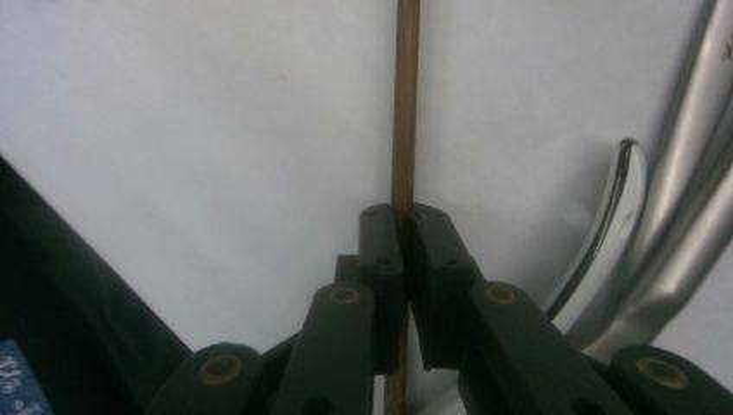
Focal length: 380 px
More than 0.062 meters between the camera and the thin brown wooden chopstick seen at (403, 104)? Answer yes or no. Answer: yes
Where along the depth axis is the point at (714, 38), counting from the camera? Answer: 0.091 meters
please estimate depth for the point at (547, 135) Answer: 0.102 meters
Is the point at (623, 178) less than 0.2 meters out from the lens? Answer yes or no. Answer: yes
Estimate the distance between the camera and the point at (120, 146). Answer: 0.123 meters
